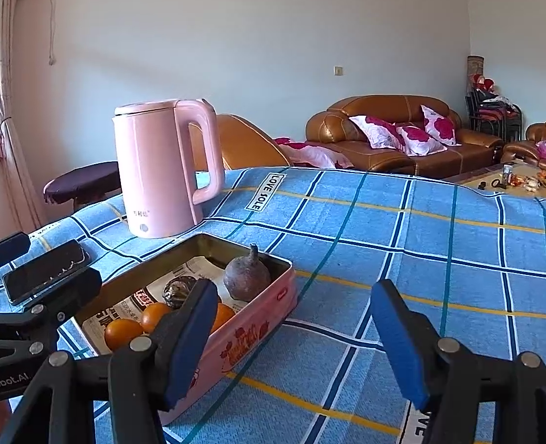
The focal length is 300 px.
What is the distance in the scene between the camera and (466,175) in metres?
2.267

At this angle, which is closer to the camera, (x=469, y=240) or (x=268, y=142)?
(x=469, y=240)

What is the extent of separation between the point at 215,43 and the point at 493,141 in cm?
299.2

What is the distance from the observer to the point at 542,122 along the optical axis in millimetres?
2516

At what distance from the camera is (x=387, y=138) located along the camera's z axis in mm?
2152

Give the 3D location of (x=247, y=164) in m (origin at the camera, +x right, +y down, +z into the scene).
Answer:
(-0.105, -0.229, 1.185)

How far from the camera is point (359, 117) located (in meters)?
2.348

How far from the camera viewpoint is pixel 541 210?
315mm

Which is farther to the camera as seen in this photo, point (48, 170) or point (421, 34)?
point (421, 34)

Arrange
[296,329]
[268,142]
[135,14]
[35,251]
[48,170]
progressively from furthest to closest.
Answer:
[48,170], [135,14], [268,142], [35,251], [296,329]

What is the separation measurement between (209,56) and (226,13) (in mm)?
400

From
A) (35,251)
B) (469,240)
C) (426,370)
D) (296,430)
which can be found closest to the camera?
(426,370)

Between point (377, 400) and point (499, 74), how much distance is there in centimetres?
460.2

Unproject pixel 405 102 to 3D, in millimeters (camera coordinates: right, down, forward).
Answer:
(1363, -1226, 2713)

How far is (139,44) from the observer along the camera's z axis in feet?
5.992

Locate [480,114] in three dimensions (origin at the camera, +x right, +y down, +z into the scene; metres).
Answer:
(2.635, -1.347, 2.981)

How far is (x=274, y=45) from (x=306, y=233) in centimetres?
236.9

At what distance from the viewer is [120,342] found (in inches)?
9.25

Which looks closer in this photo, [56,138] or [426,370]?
[426,370]

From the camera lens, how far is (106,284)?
0.920 feet

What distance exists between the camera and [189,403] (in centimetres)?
20.1

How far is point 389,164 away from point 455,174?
844 millimetres

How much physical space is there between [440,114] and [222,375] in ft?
11.368
